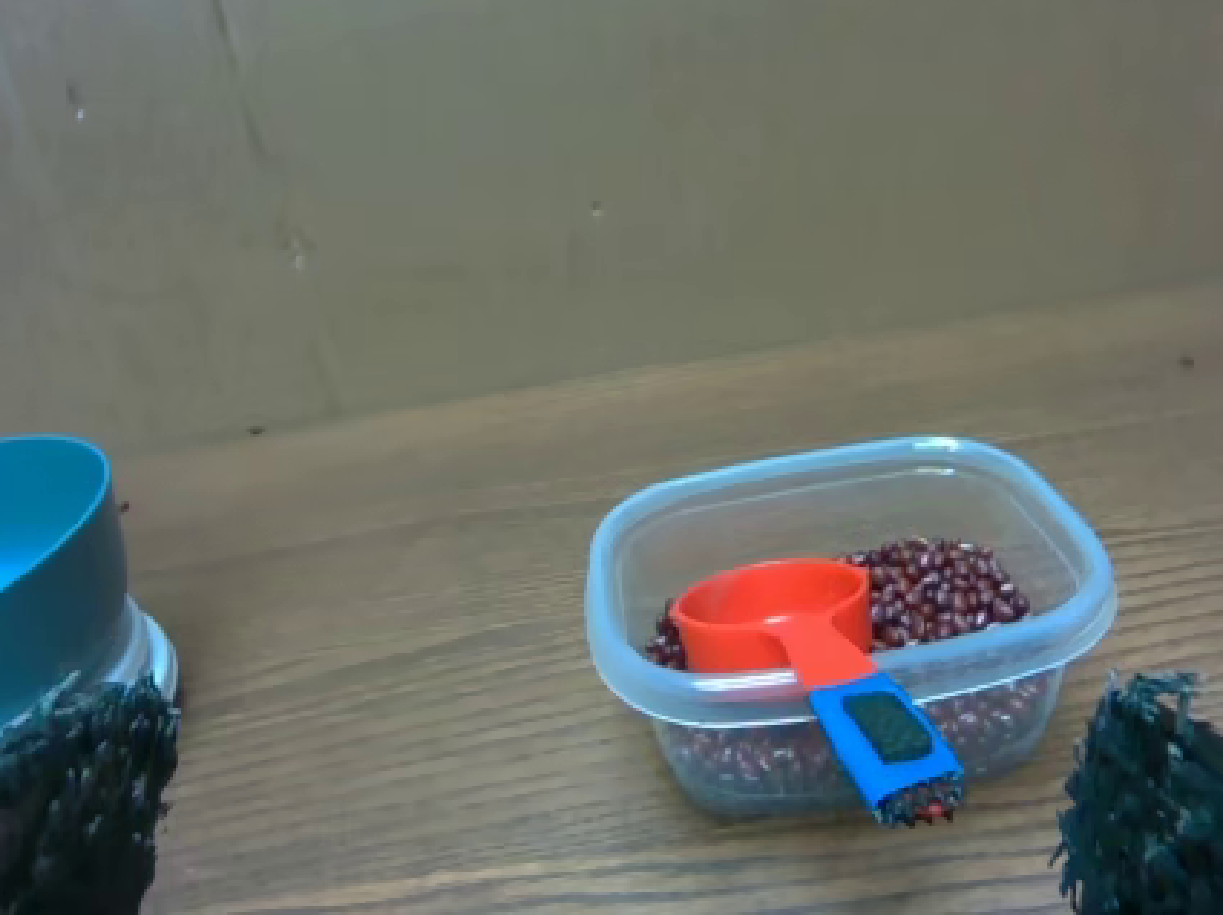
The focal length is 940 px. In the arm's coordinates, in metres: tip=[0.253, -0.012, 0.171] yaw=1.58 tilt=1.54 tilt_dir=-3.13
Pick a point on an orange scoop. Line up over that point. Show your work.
Orange scoop: pixel (752, 602)
Where the gripper would land: below the image
Gap right in the image ≈ 0.022 m
Gap up in the image ≈ 0.198 m
Image right, in the arm's axes = (cos(yaw), sin(yaw)) = (cos(1.58), sin(1.58)) = (-0.009, 1.000)
Image up, in the arm's axes = (-sin(yaw), cos(yaw)) = (-1.000, -0.009)
Move = gap right * image right + gap up * image up = 0.022 * (-0.009, 1.000) + 0.198 * (-1.000, -0.009) = (-0.198, 0.020) m
New position = tip + move = (0.253, -0.012) + (-0.198, 0.020) = (0.055, 0.008) m
Distance to move = sqrt((-0.198)^2 + 0.020^2) = 0.199 m
Lined up to begin with (within 0.02 m)? 0.199 >= 0.02, so no
